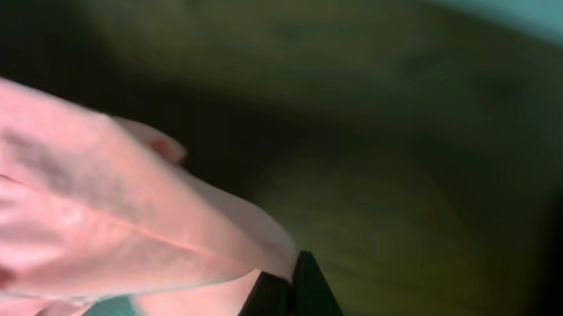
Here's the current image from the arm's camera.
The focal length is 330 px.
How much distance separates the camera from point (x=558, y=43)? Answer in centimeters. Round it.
33 centimeters
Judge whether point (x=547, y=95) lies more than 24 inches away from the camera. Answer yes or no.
No
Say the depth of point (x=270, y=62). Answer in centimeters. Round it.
34 centimeters
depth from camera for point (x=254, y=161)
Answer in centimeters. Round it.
31 centimeters
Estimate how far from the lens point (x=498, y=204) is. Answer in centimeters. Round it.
29 centimeters
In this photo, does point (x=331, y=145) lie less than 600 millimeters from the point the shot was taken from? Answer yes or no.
Yes
